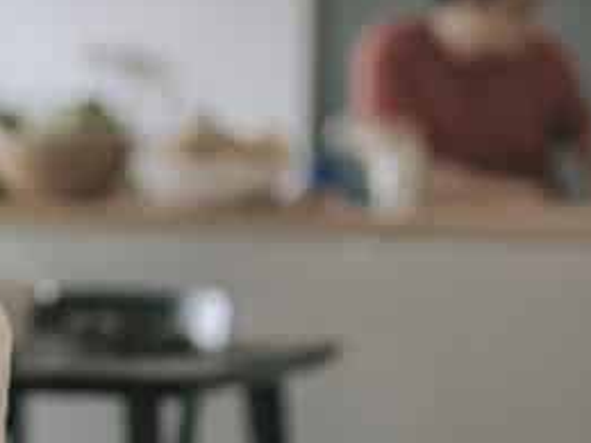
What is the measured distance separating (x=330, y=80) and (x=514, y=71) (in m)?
2.77

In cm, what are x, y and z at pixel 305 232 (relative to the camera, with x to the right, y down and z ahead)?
(2, 2, 525)

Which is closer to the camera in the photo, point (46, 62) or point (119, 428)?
point (119, 428)

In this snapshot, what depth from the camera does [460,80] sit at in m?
5.87

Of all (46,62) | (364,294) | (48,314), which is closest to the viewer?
(48,314)

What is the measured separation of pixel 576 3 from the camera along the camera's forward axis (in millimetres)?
8407

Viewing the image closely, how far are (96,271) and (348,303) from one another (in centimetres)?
48

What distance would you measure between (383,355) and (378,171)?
1.23ft

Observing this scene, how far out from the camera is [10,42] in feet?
29.1

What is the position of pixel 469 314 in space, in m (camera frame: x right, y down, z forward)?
(0.30, 0.16, 5.17)

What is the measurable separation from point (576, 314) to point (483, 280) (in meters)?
0.17

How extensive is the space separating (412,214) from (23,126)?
2.63ft

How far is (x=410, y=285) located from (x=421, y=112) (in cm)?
75

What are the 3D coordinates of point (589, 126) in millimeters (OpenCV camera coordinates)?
(590, -192, 5999)

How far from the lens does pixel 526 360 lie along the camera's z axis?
5.16 metres

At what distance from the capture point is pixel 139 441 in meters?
4.13

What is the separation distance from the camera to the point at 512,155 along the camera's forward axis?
5890 mm

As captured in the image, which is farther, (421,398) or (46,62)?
(46,62)

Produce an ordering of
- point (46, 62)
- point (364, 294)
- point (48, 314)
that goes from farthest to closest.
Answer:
point (46, 62), point (364, 294), point (48, 314)

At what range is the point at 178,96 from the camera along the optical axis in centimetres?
874

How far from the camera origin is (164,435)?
5.46 meters

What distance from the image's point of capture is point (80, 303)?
444 cm

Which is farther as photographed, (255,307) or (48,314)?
(255,307)
